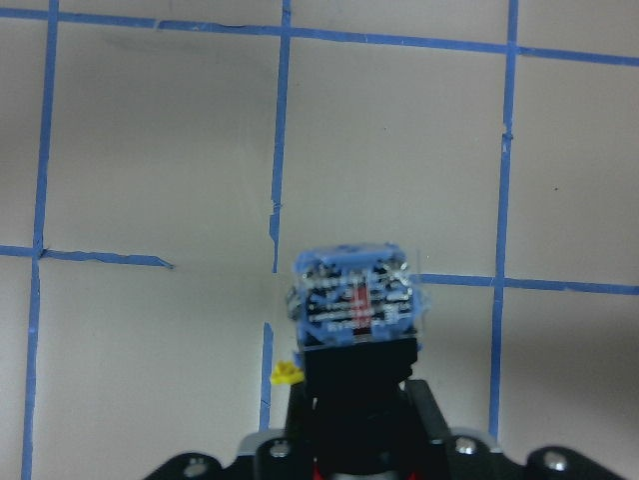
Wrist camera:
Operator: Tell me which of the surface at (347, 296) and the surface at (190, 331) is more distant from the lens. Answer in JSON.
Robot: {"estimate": "surface at (190, 331)"}
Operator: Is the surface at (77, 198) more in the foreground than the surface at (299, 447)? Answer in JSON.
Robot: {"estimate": false}
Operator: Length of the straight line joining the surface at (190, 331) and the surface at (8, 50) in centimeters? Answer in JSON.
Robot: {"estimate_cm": 34.4}
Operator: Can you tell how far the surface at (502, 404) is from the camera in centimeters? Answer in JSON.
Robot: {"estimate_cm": 48.5}
